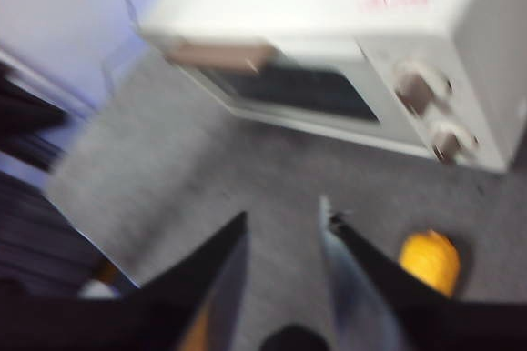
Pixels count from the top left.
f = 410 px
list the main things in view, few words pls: toy-like oven, yellow object, grey surface, gripper fingers
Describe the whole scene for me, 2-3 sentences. A blurry wrist-camera view looks down at a grey surface with a white, toy-like oven at the top. A small yellow object sits on the surface at the lower right, below the oven's knobs. Dark gripper fingers reach in from the bottom edge.
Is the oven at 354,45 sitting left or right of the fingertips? I'm going with right.
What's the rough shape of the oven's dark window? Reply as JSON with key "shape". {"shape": "rectangular"}
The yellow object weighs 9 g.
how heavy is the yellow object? The yellow object weighs 9 g.
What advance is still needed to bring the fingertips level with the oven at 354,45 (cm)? Around 15.5 cm to go.
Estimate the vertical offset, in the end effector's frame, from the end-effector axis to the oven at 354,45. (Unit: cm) Nudge it 3.5 cm up.
